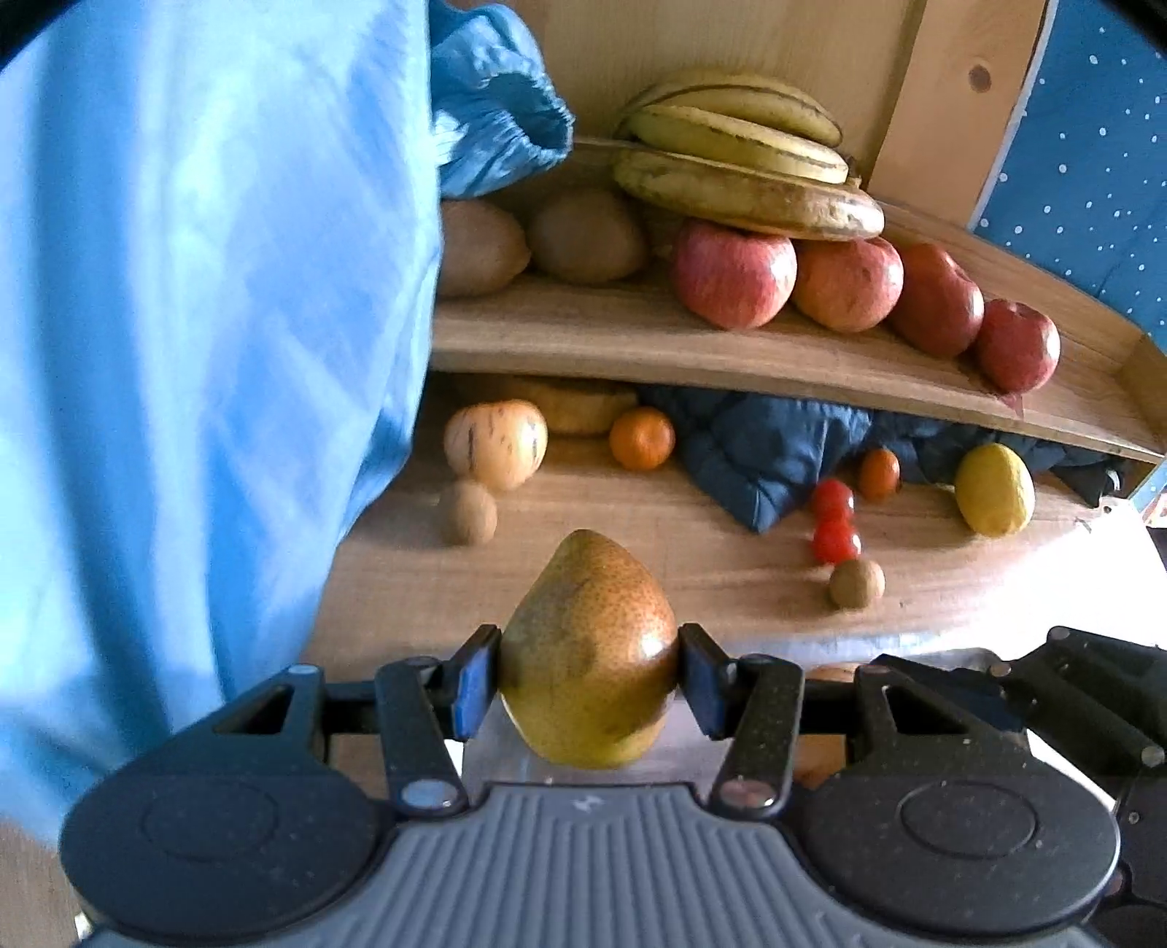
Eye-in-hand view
Which is closer: the pale round fruit near 994,485, the brownish-yellow pear near 589,643?
brownish-yellow pear
What's the 3D distance the pale round fruit near 994,485 to the speckled orange fruit near 642,439, in centimeters? Digits only.
21.7
What's the actual width across the brownish-yellow pear near 589,643, in centimeters? Digits only.
4.4
Does the speckled orange fruit near 642,439 measure wider than 4.6 cm across?
nope
how far away is the speckled orange fruit near 642,439 from the camera in this shot
(Unit: centimeters) Digits only.
26.5
